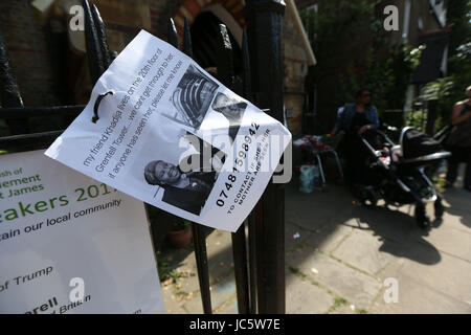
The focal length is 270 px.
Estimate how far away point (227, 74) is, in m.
1.24
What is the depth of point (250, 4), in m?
1.26
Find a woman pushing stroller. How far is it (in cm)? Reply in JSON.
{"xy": [353, 131], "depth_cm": 397.3}
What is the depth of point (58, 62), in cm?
282.5
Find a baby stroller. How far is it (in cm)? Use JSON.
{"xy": [403, 171], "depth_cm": 317.2}
